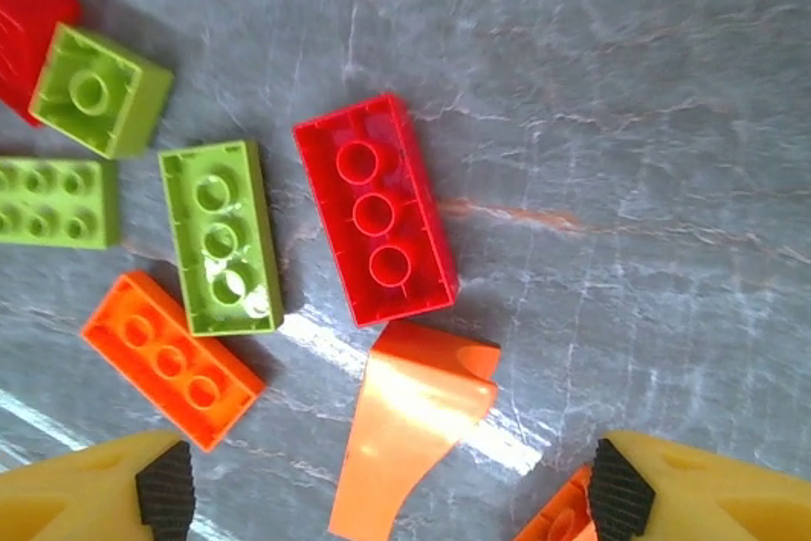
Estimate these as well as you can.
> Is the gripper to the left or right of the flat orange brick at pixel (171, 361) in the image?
right
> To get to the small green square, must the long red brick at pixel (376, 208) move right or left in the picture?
left
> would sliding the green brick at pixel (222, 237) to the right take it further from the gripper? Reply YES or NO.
NO
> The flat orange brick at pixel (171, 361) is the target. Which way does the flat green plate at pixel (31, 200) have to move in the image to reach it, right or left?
right
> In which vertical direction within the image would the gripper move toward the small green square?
up
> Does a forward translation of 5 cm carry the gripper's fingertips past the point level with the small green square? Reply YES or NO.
NO
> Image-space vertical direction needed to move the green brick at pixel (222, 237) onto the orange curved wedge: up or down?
down
